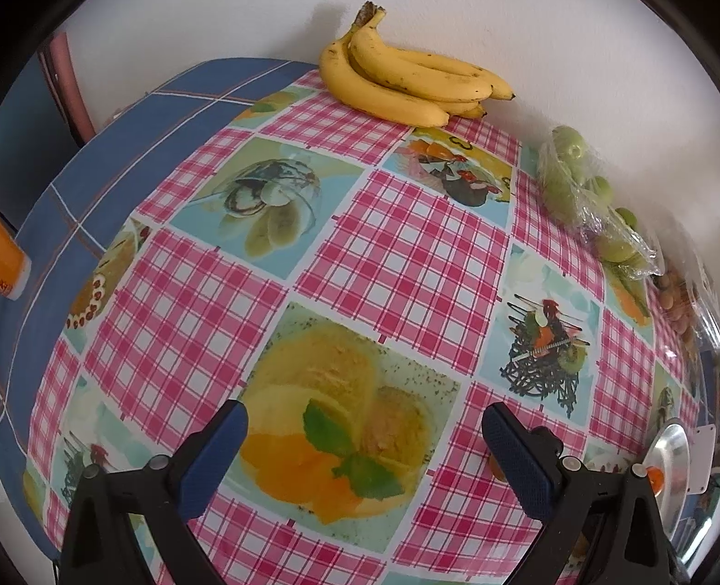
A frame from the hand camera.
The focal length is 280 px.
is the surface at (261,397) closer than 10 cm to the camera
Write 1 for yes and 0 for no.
0
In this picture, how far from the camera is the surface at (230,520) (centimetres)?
~10.6 cm.
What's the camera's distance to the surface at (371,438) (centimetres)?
~13.9 cm.
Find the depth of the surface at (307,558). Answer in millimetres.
~103 mm.
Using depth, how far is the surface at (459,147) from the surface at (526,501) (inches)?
~11.9 in.
